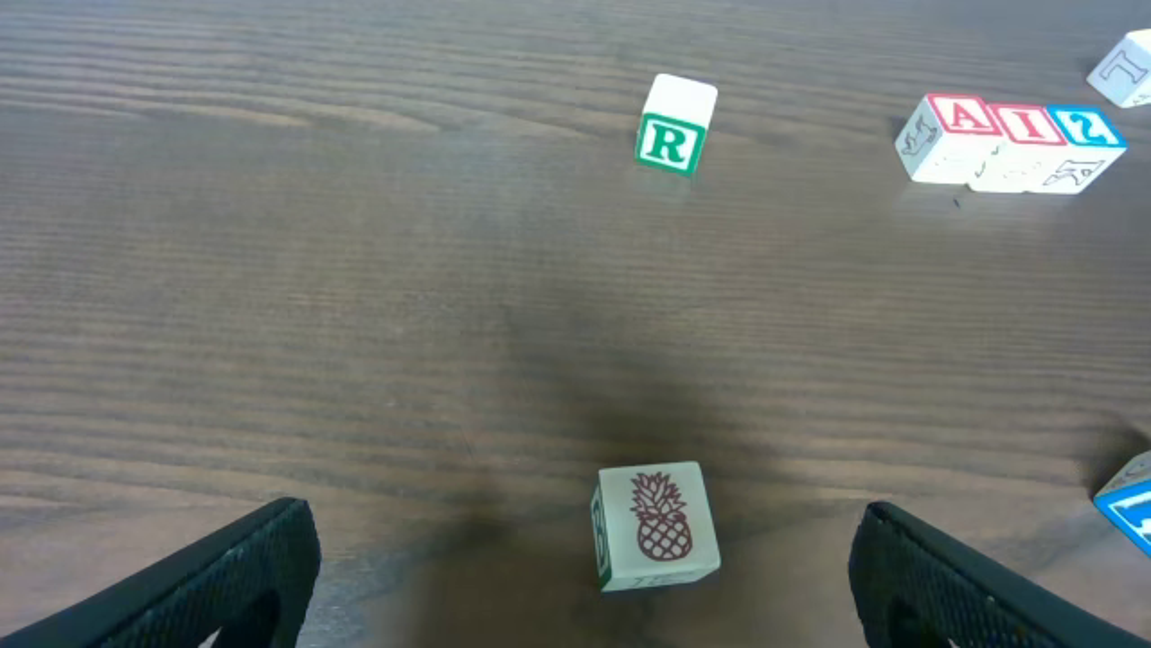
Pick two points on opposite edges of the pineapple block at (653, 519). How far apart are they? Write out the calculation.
True size ≈ 3.1 cm
Edge pixels: (648, 466), (661, 584)
Apparent size = √((661 − 648)² + (584 − 466)²) = 119 px
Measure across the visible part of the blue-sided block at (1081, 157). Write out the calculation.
True size ≈ 4.1 cm
Edge pixels: (1074, 194), (1091, 107)
Apparent size = √((1091 − 1074)² + (194 − 107)²) = 89 px
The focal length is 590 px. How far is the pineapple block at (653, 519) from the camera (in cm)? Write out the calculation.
Distance from the camera = focal length × true size / apparent size = 590 × 3.1 / 119 = 15.4 cm
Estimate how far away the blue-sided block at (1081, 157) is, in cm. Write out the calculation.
Distance from the camera = focal length × true size / apparent size = 590 × 4.1 / 89 = 27.2 cm
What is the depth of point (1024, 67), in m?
0.358
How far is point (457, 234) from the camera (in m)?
0.247
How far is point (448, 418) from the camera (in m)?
0.203
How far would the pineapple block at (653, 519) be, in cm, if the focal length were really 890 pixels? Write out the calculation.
Distance from the camera = focal length × true size / apparent size = 890 × 3.1 / 119 = 23.2 cm
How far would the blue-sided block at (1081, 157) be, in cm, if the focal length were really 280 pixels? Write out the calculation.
Distance from the camera = focal length × true size / apparent size = 280 × 4.1 / 89 = 12.9 cm
